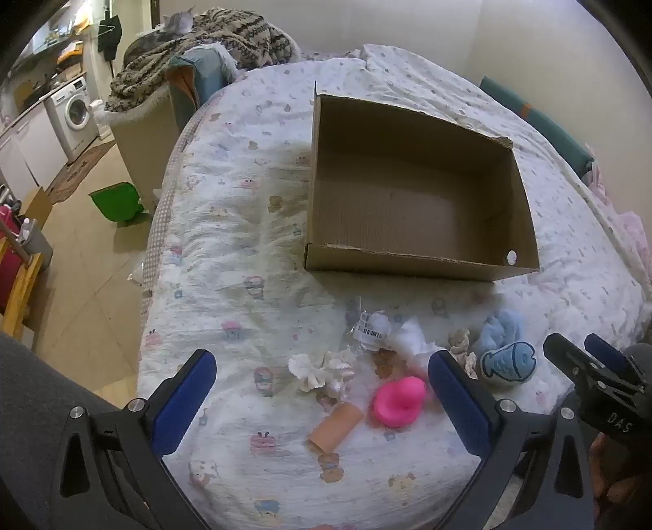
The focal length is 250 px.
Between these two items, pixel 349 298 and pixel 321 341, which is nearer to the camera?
pixel 321 341

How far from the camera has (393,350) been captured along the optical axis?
0.766ft

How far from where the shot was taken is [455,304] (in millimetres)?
277

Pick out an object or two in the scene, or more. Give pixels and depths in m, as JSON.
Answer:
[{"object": "barcode", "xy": [373, 328], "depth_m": 0.239}, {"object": "fluffy blue cloth", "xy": [501, 326], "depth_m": 0.213}, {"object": "empty cardboard box", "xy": [420, 192], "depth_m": 0.330}, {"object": "white scrunchie", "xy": [322, 369], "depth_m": 0.195}, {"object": "green bin", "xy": [116, 202], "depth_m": 0.771}, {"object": "pink rubber duck", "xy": [397, 402], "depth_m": 0.195}]

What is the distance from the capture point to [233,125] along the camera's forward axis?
1.221ft

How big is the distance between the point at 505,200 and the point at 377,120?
0.21 metres

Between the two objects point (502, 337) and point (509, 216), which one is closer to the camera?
point (502, 337)

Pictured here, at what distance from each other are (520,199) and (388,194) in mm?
191

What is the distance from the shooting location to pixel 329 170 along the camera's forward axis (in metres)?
0.32

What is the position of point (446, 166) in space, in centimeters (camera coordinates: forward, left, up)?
(32.5, -18.9, 17.0)

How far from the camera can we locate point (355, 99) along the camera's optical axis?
228 mm

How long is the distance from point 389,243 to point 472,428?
26.4 cm

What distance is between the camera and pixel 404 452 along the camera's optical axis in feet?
0.57

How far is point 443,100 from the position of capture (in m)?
0.84

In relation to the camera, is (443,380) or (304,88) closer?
(443,380)

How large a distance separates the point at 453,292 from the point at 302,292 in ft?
0.61

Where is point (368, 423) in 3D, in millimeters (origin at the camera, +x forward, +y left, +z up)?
(196, -41, -132)

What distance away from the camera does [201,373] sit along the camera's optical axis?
0.09 m
